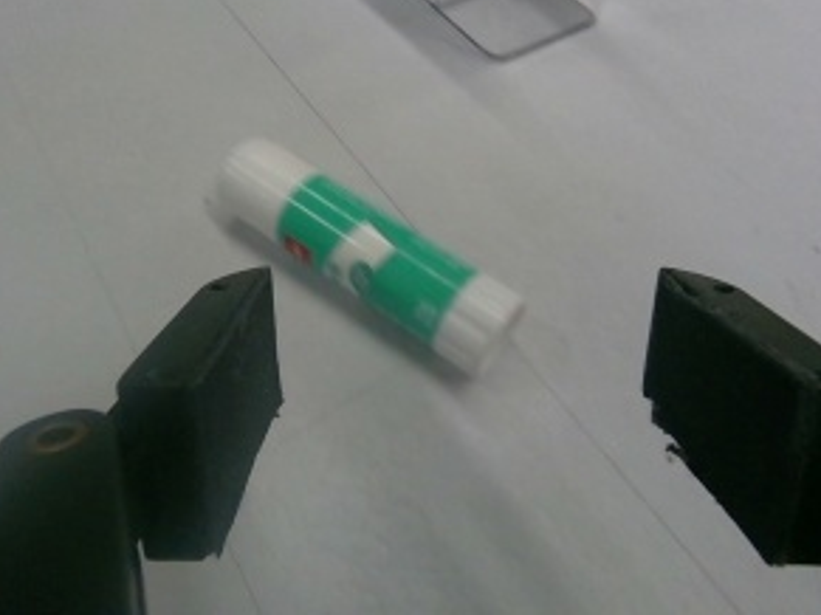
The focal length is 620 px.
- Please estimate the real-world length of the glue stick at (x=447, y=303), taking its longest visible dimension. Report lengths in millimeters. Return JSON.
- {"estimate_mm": 95}
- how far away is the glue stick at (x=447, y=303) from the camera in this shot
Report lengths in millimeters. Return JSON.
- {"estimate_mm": 158}
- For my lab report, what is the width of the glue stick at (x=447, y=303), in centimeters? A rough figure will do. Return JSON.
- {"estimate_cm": 2}
